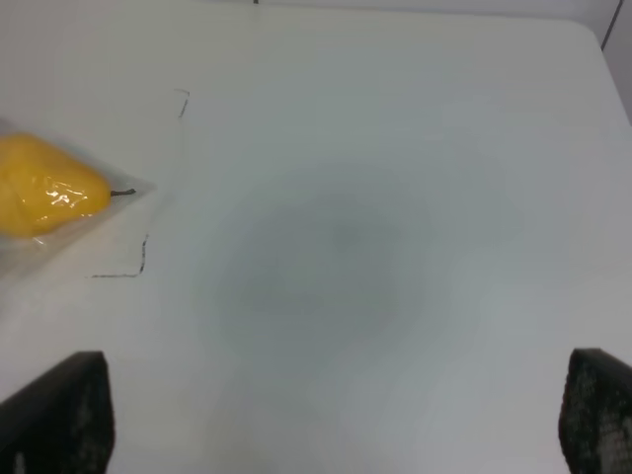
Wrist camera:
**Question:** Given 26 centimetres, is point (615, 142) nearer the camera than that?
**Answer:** No

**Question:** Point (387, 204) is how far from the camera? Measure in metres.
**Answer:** 0.510

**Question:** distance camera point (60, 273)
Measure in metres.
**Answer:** 0.461

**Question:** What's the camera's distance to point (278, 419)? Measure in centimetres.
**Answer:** 38.8

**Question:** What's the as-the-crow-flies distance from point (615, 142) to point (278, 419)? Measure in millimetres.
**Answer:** 405

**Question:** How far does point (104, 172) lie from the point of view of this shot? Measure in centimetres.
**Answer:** 53.2

